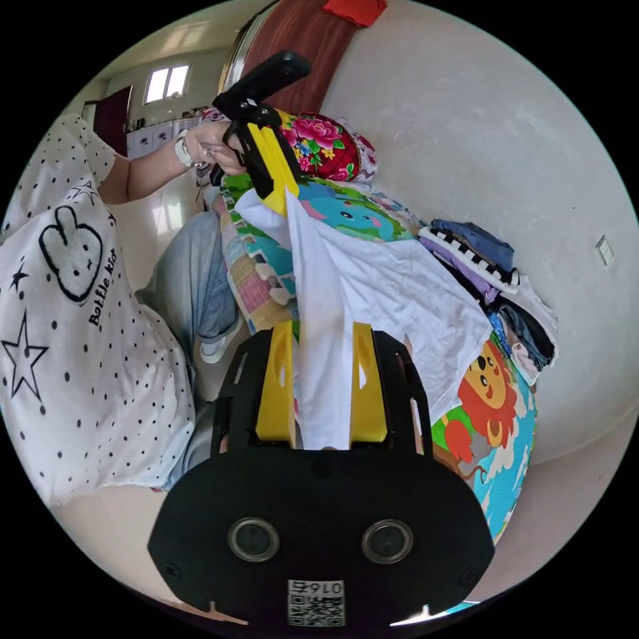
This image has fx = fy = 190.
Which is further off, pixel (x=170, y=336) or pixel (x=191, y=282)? pixel (x=191, y=282)
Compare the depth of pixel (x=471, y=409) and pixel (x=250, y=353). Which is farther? pixel (x=471, y=409)
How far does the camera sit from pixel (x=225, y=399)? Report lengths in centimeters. 6.9 centimetres
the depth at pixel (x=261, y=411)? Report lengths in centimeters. 6.5 centimetres
